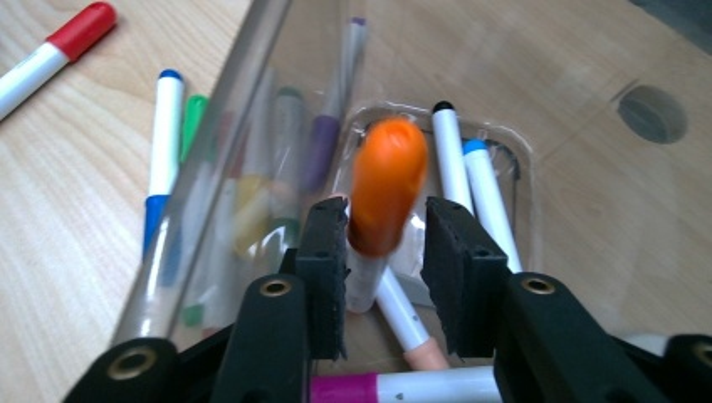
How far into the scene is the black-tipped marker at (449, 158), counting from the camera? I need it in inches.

8.4

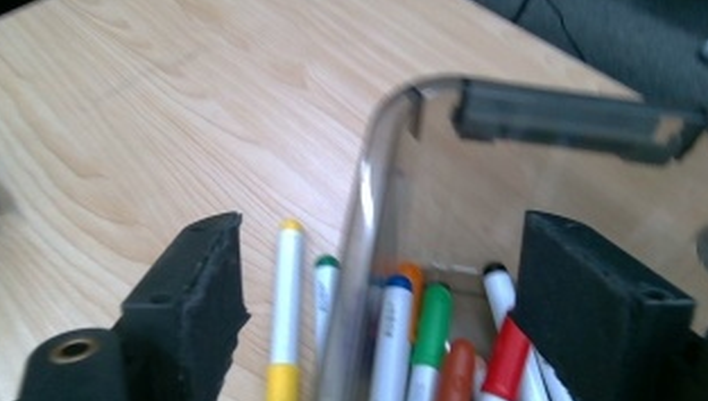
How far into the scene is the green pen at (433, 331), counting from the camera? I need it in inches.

9.8

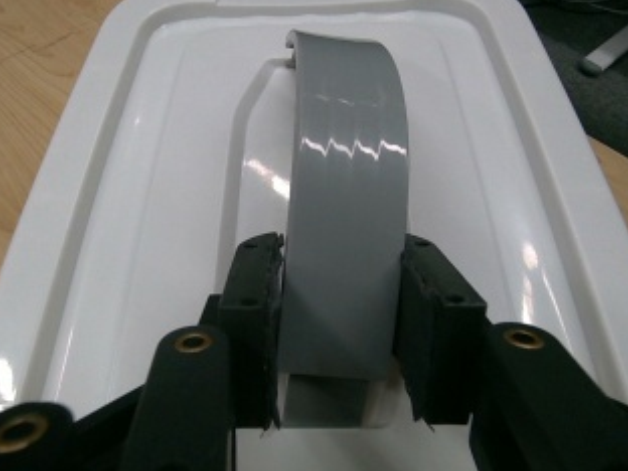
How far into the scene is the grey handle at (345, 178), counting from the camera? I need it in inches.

3.7

